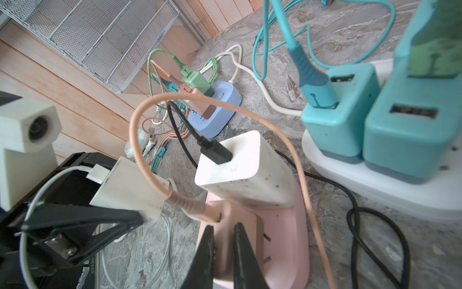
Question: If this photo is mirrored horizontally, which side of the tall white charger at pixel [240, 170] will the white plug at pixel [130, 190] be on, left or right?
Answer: right

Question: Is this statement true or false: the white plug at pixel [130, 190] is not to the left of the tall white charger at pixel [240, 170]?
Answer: false

